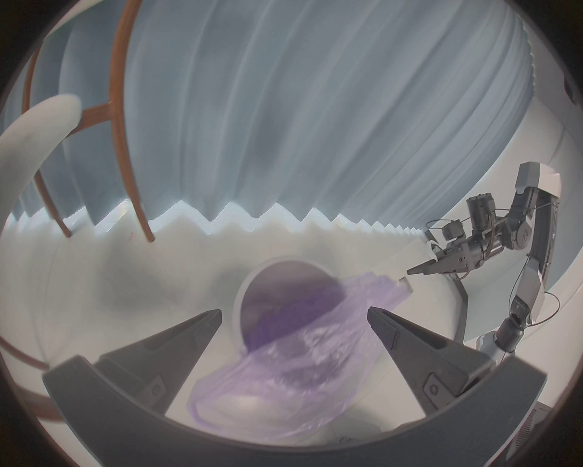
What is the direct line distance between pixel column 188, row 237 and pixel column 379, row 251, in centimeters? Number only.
102.8
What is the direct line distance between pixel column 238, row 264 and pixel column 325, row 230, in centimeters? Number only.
49.3
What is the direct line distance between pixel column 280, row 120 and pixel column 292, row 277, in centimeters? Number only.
36.8
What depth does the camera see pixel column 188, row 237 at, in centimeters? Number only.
48.0
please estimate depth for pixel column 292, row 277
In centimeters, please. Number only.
31.4
